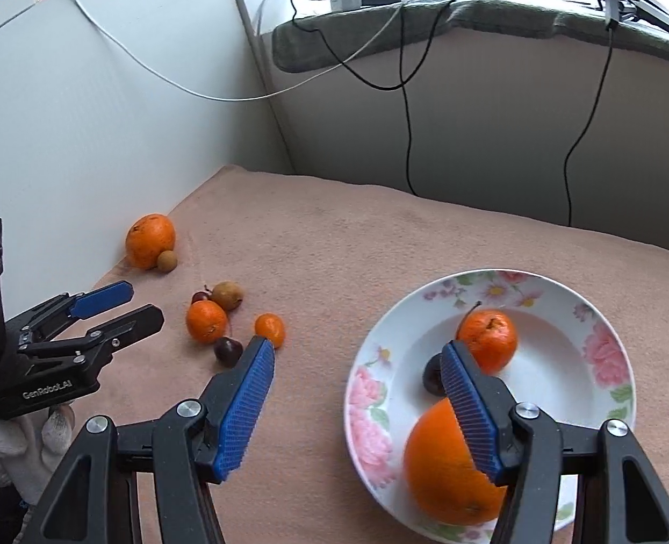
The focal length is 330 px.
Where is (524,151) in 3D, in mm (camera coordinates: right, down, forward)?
(238, -151, 347)

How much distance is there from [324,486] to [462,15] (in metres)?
0.457

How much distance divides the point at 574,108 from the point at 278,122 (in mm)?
494

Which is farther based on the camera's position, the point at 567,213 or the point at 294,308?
the point at 567,213

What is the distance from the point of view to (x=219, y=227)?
397 mm

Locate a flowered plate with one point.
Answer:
[605, 351]

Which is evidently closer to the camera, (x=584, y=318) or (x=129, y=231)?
(x=584, y=318)

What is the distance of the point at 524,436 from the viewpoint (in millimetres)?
65

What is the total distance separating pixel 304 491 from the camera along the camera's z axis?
6.85 inches

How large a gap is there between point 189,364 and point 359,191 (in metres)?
0.254

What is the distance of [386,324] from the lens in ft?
0.694

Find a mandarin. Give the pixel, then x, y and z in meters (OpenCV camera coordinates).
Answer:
[489, 337], at (0.091, 0.039, 0.177)

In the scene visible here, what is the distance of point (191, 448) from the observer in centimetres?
6.4

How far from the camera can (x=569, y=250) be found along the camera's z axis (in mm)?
241

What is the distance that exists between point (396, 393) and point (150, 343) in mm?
245

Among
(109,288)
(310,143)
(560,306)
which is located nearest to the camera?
(560,306)

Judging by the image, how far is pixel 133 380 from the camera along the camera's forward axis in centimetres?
26.3

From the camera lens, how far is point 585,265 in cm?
22.6

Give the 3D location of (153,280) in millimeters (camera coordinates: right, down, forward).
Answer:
(-220, 12, 361)

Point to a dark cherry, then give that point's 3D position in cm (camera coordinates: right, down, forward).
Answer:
(431, 376), at (5.9, 6.5, 19.1)
